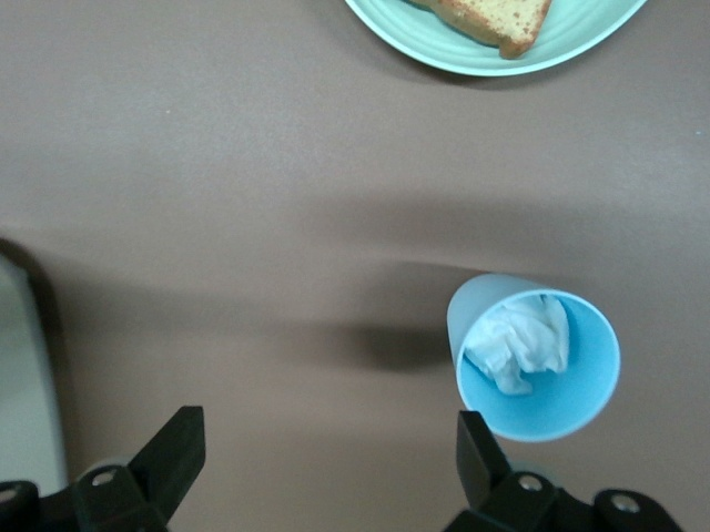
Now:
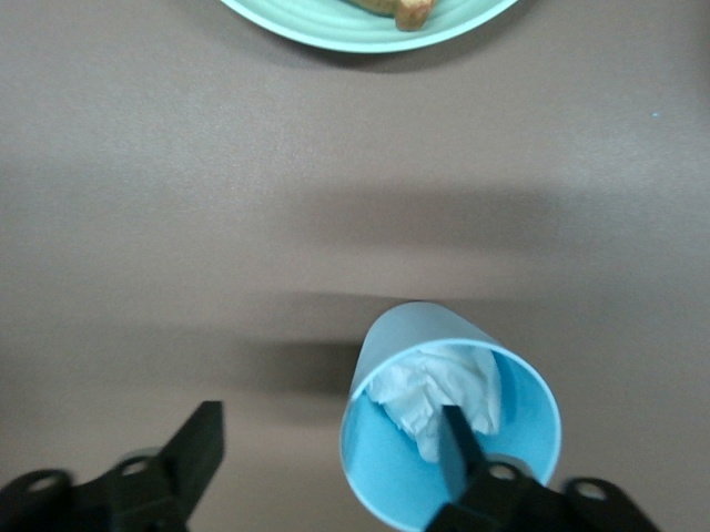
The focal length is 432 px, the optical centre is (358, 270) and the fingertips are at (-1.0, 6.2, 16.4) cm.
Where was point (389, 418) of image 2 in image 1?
[471, 362]
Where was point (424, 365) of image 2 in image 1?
[508, 317]
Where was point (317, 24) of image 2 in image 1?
[435, 49]
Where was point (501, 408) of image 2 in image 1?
[568, 353]
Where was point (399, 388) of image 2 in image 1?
[486, 336]
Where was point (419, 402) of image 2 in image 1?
[501, 348]
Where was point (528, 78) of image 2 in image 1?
[598, 99]
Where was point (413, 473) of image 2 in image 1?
[496, 401]
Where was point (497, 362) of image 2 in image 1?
[567, 317]
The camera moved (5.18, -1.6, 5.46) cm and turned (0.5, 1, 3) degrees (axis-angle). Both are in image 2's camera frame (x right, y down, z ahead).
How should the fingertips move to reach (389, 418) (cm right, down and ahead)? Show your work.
Match in image 1: (471, 362)
Lens distortion: small
Without the rotation = (471, 362) rotated by (-0.5, -1, -3) degrees = (468, 360)
Shift in x = 468 - 389 = 79 px
Pixels from centre = 468 - 358 = 110 px
Depth = (focal length * move right - pixels from centre * move ahead) / shift = (432 * 5.18 - 110 * 5.46) / 79 = (2237.76 - 600.6) / 79 = 1637.16 / 79 = 20.7 cm
Right of the camera = (x - centre x) * depth / focal length = (389 - 358) * 20.7 / 432 = 1.5 cm
Down from the camera = (y - centre y) * depth / focal length = (418 - 270) * 20.7 / 432 = 7.1 cm
Offset = (right, down, depth) - fingertips = (1.5, 7.1, 20.7) - (-1.0, 6.2, 16.4) = (2.5, 0.9, 4.3) cm
Between the fingers? no
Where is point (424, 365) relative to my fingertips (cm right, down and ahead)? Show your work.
Match in image 1: (508, 317)
Lens distortion: small
Without the rotation = (508, 317) rotated by (-0.5, -1, -3) degrees = (502, 313)
Shift in x = 502 - 424 = 78 px
Pixels from centre = 502 - 358 = 144 px
Depth = (focal length * move right - pixels from centre * move ahead) / shift = (432 * 5.18 - 144 * 5.46) / 78 = (2237.76 - 786.24) / 78 = 1451.52 / 78 = 18.6 cm
Right of the camera = (x - centre x) * depth / focal length = (424 - 358) * 18.6 / 432 = 2.8 cm
Down from the camera = (y - centre y) * depth / focal length = (365 - 270) * 18.6 / 432 = 4.1 cm
Offset = (right, down, depth) - fingertips = (2.8, 4.1, 18.6) - (-1.0, 6.2, 16.4) = (3.8, -2.1, 2.2) cm
Between the fingers? no
